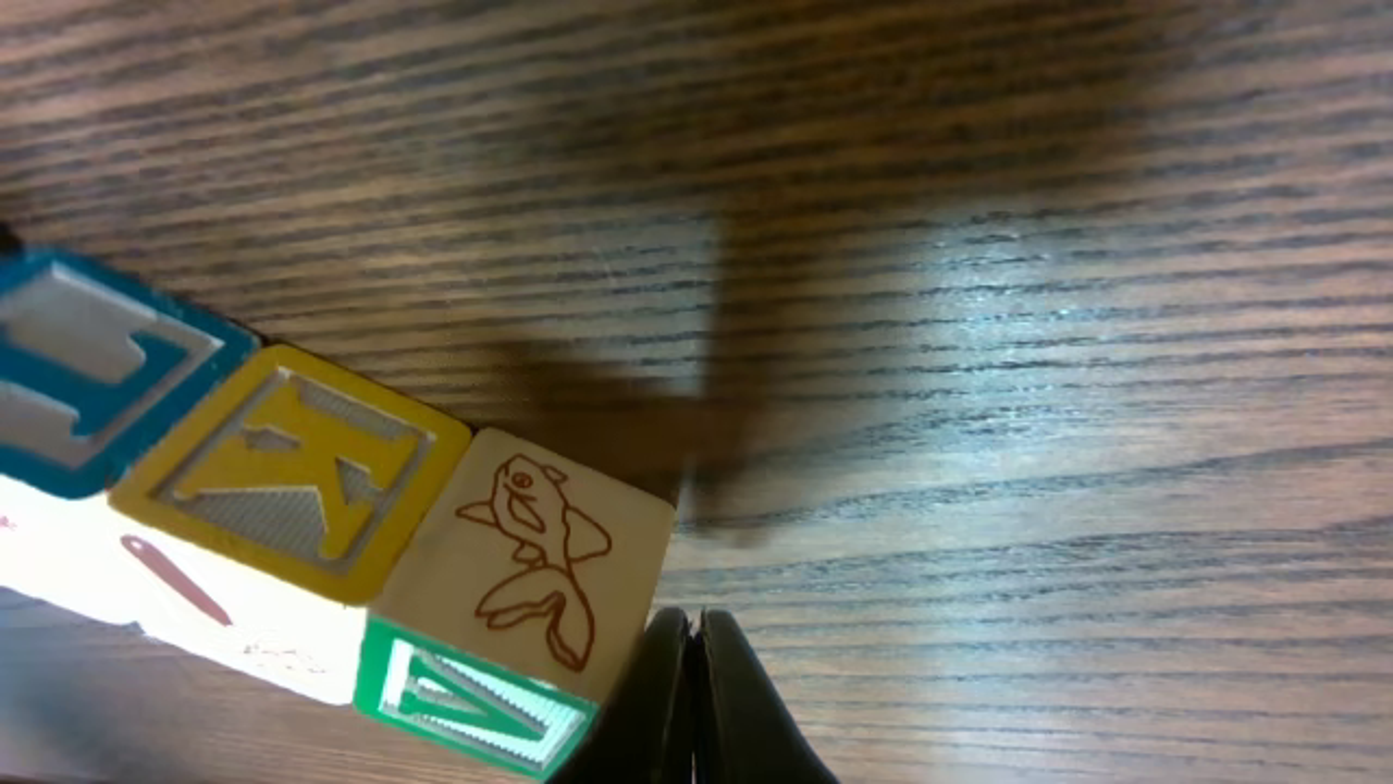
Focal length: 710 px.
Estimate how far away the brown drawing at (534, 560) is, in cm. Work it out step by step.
True size ≈ 1.8 cm
Edge pixels: (501, 628), (565, 499)
Size in pixels = √((565 - 501)² + (628 - 499)²) = 144 px
Depth = focal length × true size / size in pixels = 710 × 1.8 / 144 = 8.9 cm
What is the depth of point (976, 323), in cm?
7.2
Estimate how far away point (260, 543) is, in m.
0.078
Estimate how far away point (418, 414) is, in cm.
9.5
